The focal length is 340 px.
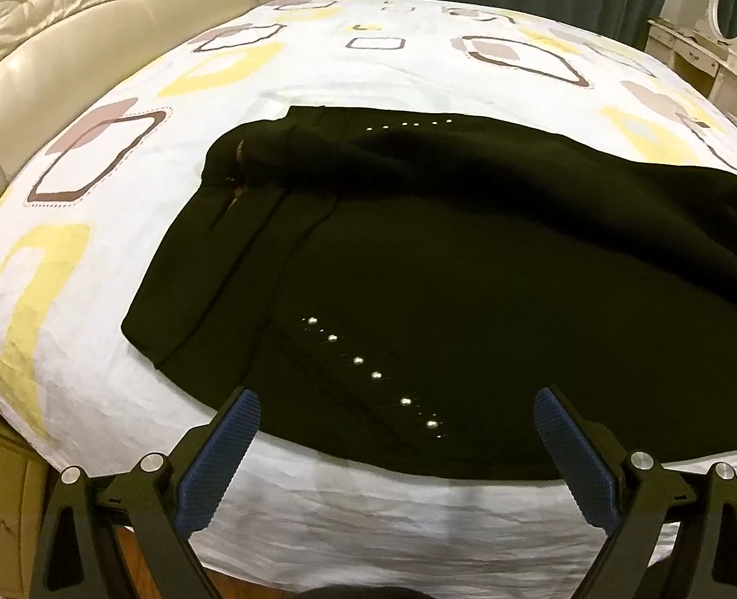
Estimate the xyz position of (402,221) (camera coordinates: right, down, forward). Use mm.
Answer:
(22, -51, 220)

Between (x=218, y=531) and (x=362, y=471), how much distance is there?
0.086 m

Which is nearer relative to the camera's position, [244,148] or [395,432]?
[395,432]

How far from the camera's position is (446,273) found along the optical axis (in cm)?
19.6

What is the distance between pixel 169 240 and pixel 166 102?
15.56 inches

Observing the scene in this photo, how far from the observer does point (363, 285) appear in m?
0.194

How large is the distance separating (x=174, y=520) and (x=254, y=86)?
0.521 metres

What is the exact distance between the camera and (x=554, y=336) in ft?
0.563

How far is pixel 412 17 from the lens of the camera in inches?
27.38

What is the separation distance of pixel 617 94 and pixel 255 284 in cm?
68.7

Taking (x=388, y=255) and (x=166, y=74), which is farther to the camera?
(x=166, y=74)

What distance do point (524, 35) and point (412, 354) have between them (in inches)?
37.22

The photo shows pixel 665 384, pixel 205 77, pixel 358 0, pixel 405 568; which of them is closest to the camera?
pixel 405 568

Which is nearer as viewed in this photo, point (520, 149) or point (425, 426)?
point (425, 426)

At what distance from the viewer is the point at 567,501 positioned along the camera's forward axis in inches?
5.00

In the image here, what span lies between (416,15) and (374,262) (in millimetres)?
944

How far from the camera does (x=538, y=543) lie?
0.119 metres

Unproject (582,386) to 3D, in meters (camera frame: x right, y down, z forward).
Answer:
(0.116, 0.048, 0.156)

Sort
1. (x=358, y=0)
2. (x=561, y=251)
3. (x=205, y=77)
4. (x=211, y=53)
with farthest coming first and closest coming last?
1. (x=358, y=0)
2. (x=211, y=53)
3. (x=205, y=77)
4. (x=561, y=251)

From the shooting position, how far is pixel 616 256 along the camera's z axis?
0.199 metres

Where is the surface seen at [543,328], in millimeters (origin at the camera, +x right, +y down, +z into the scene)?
(98, 17, 175)

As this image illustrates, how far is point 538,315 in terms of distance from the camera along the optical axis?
179mm

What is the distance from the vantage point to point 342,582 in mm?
122
